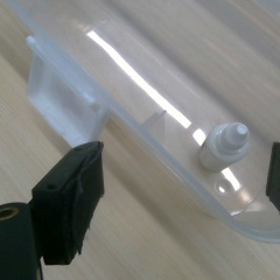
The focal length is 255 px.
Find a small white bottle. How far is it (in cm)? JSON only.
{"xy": [224, 147], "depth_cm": 17.7}
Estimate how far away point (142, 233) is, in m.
0.220
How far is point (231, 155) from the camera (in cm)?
17.9
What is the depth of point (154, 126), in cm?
24.2
